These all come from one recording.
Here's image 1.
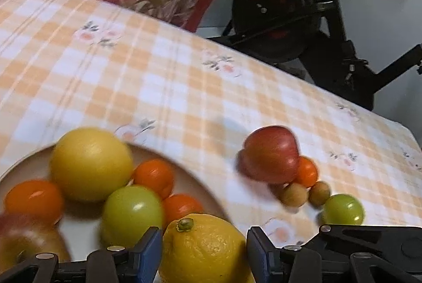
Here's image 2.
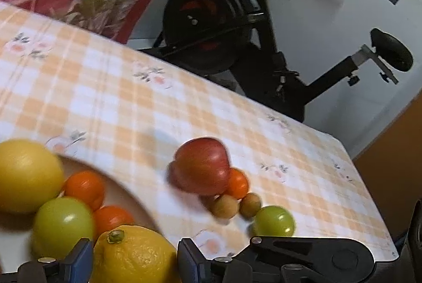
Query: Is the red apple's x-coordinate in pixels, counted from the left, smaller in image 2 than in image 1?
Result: Yes.
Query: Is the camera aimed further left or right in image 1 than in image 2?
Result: Left.
